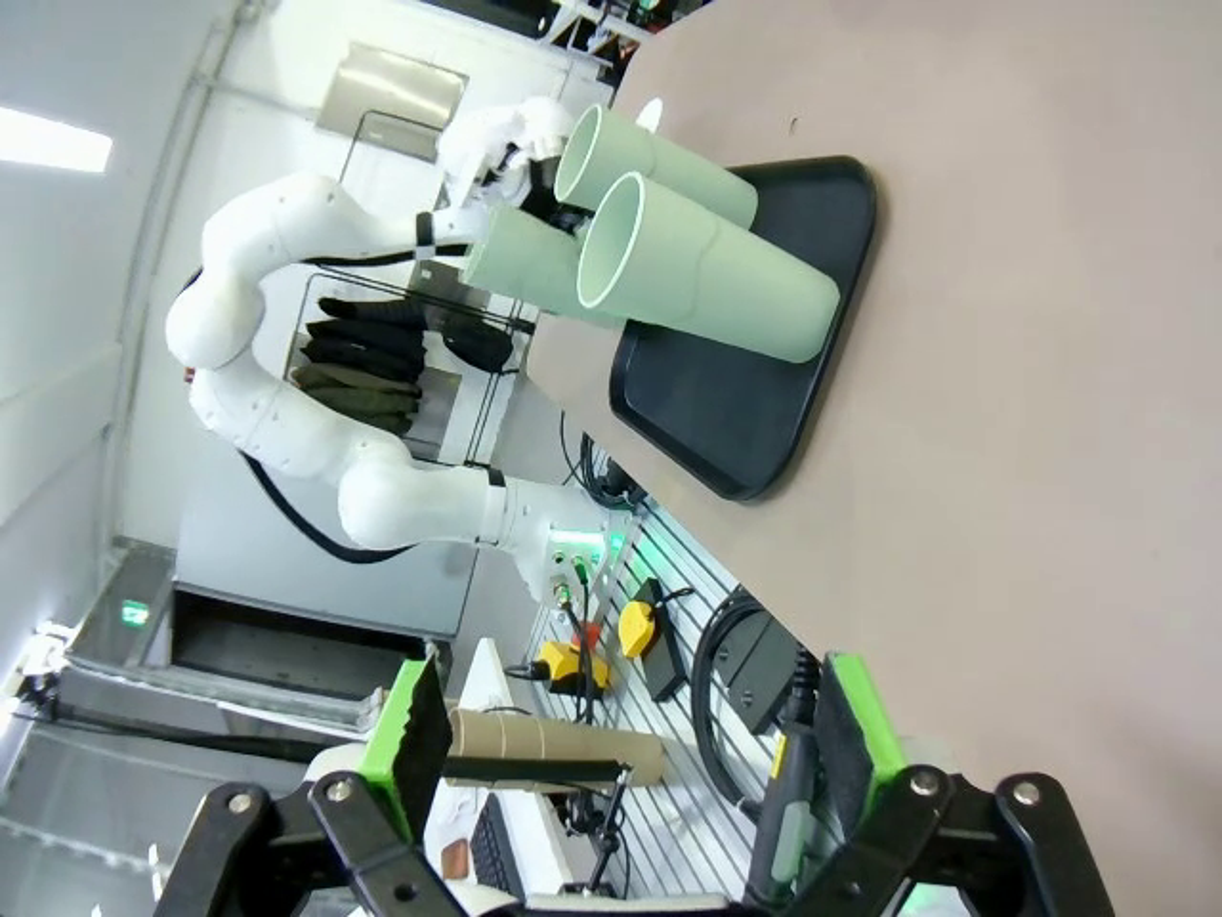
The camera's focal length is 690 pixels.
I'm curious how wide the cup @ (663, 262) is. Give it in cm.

7.2

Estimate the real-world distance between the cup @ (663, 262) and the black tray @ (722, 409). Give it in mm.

196

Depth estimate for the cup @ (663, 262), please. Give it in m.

0.374

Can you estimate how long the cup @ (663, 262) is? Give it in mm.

169

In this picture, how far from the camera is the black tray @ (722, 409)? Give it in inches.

21.6

